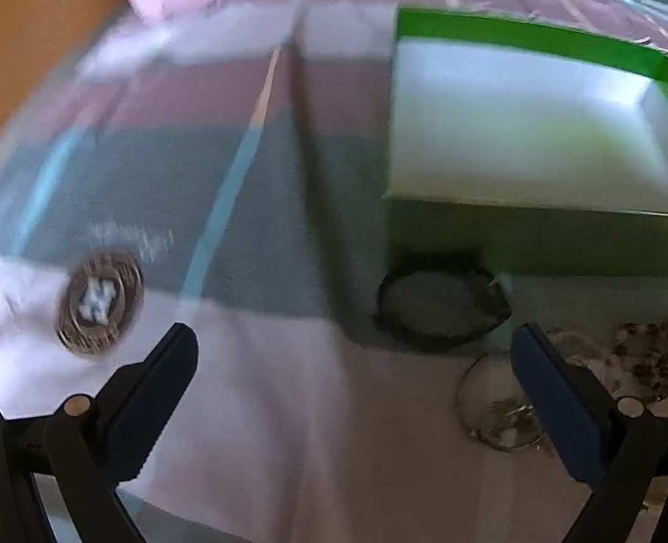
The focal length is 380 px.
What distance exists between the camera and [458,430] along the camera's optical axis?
0.183m

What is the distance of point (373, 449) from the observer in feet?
0.603

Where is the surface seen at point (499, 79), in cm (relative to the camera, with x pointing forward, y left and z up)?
(30.4, -15.7, 17.7)

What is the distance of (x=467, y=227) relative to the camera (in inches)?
7.79

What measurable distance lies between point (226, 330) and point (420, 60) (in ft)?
0.936

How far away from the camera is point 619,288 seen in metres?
0.205

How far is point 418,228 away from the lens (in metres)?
0.201

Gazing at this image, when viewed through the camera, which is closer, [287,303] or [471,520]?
[471,520]

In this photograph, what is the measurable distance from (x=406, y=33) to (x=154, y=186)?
0.834 ft

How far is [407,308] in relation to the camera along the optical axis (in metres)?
0.219

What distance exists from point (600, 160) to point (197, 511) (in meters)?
0.378

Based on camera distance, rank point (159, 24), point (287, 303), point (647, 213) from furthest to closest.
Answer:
point (159, 24) > point (287, 303) > point (647, 213)

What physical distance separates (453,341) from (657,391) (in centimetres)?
14.5

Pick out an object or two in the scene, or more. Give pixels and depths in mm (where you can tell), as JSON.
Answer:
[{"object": "brown bead necklace", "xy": [658, 351]}, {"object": "open green box", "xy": [571, 233], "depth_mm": 184}, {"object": "black bracelet", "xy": [440, 311]}, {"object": "clear hoop", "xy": [496, 414]}, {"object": "spread", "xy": [100, 301], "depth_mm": 236}]

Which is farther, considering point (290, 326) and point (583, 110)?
point (583, 110)

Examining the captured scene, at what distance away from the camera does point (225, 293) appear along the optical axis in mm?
233

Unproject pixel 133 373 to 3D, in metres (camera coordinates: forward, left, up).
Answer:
(0.083, 0.049, -0.026)

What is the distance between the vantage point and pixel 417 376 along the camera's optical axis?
200mm
